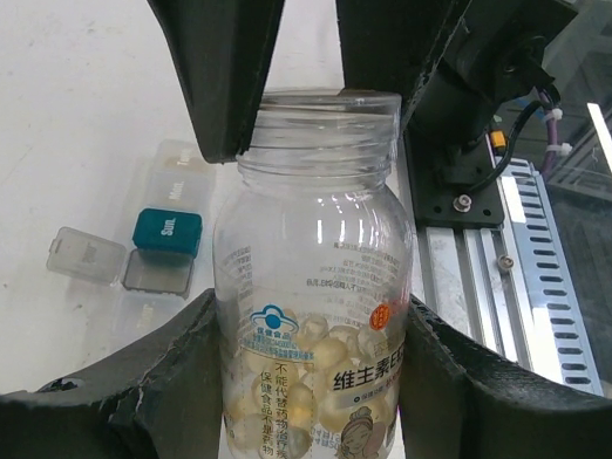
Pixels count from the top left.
Can you tell how far the point at 34,141 is from the camera, in mm? Number only. 340
What's the z-distance of the point at 237,46 from the camera, in mm? Number only. 79
dist the point at 165,199 to the point at 167,258, in mm? Number only. 42
Quick one: the point at 175,191 nearer the lens than the point at 271,307? Reply YES or NO. NO
How far away does the point at 330,221 sit from the point where this was shot, in mm? Number only. 98
